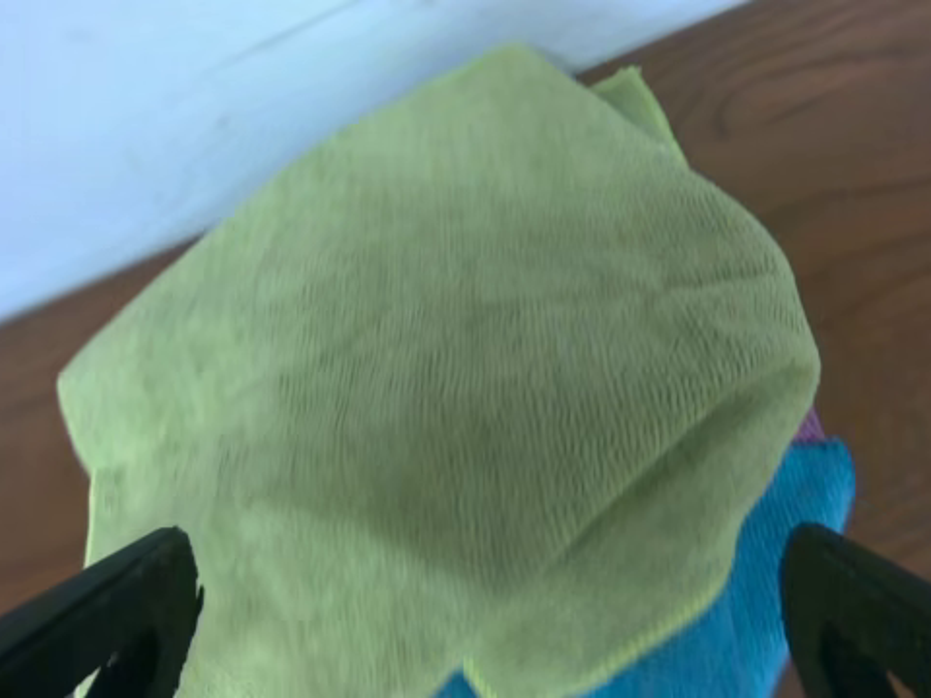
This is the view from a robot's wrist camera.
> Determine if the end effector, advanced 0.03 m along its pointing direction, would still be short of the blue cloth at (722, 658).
yep
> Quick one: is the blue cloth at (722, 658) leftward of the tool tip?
nope
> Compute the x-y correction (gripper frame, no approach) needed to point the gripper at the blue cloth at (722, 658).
right 0.065 m, down 0.073 m
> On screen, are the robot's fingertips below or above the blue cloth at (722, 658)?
above
